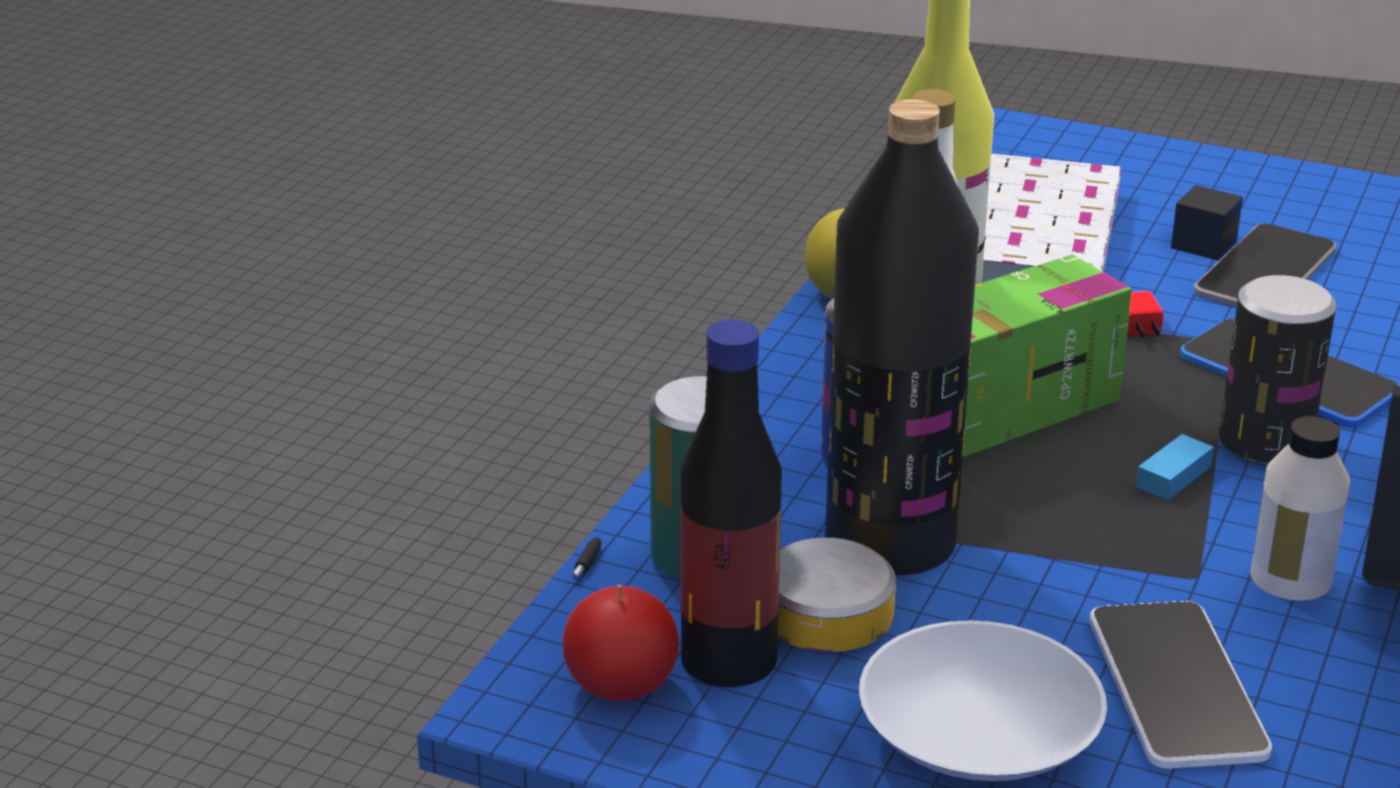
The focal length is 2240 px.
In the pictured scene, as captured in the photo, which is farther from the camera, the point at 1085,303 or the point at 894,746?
the point at 1085,303

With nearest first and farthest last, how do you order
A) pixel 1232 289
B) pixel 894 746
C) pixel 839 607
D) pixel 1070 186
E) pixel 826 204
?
pixel 894 746 < pixel 839 607 < pixel 1232 289 < pixel 1070 186 < pixel 826 204

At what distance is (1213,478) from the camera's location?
61.88 inches

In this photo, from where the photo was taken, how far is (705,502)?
1305 millimetres

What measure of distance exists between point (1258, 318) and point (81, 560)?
153.4cm

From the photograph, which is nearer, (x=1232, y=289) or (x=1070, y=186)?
(x=1232, y=289)

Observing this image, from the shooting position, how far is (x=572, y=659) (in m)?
1.33

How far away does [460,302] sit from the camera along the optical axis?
312.0cm

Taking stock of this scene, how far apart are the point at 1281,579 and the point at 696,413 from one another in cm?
39.3

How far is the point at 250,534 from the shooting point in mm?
2627

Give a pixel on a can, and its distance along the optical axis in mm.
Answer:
[833,596], 1390 mm

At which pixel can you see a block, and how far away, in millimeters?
(1206, 222), 1848 millimeters

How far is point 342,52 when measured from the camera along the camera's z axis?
3.91 metres

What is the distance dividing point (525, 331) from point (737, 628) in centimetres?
173.7

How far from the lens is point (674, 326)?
10.047 ft

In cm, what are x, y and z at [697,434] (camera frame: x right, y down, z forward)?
(-0.1, 2.4, 130.7)

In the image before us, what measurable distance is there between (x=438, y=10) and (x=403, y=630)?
1881mm

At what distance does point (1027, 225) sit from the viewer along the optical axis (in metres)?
1.85

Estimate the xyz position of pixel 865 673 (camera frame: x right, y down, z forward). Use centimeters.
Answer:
(9.8, 16.6, 133.4)
